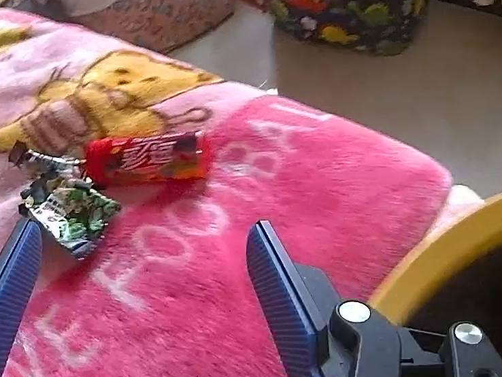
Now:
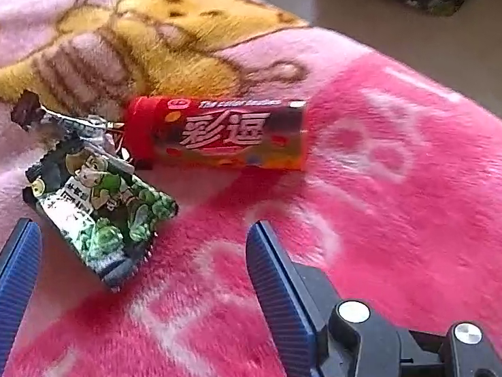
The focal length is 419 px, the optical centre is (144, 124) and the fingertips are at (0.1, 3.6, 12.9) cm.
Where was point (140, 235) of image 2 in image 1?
[96, 226]
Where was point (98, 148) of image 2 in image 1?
[68, 175]
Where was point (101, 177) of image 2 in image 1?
[70, 192]
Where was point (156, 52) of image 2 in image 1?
[108, 110]
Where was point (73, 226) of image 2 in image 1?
[53, 224]
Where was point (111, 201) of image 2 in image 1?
[77, 207]
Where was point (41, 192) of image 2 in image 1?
[31, 205]
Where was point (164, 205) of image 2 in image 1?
[111, 207]
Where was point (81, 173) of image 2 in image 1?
[57, 190]
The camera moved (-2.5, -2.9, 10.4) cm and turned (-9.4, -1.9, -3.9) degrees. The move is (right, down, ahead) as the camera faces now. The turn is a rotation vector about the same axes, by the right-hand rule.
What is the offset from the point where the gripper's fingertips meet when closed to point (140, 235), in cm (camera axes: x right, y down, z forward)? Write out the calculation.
Match in image 1: (96, 226)
Lens distortion: small
With the camera's turn undone = (96, 226) rotated by (9.4, 1.9, 3.9) degrees = (107, 152)
Disparity in y = 152 - 235 = -83 px
Pixels from centre = 152 - 124 = 28 px
Depth = (focal length · move down - pixels from centre · move ahead) / disparity = (419 · (-2.9) - 28 · 10.4) / (-83) = (-1215.1 - 291.2) / (-83) = -1506.3 / (-83) = 18.1 cm
Right of the camera ≈ -0.2 cm
Down from the camera ≈ 5.0 cm
Offset = (right, down, depth) - fingertips = (-0.2, 5.0, 18.1) - (0.1, 3.6, 12.9) = (-0.3, 1.4, 5.2) cm
Between the fingers? no
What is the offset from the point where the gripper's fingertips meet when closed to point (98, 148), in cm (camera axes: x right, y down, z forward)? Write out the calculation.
Match in image 1: (68, 175)
Lens distortion: small
With the camera's turn undone = (68, 175) rotated by (9.4, 1.9, 3.9) degrees = (82, 101)
Disparity in y = 101 - 148 = -47 px
Pixels from centre = 101 - 124 = -23 px
Depth = (focal length · move down - pixels from centre · move ahead) / disparity = (419 · (-2.9) - (-23) · 10.4) / (-47) = (-1215.1 - (-239.2)) / (-47) = -975.9 / (-47) = 20.8 cm
Right of the camera = (x - centre x) · depth / focal length = (98 - 144) · 20.8 / 419 = -2.3 cm
Down from the camera = (y - centre y) · depth / focal length = (148 - 124) · 20.8 / 419 = 1.2 cm
Offset = (right, down, depth) - fingertips = (-2.3, 1.2, 20.8) - (0.1, 3.6, 12.9) = (-2.4, -2.4, 7.9) cm
Between the fingers? no
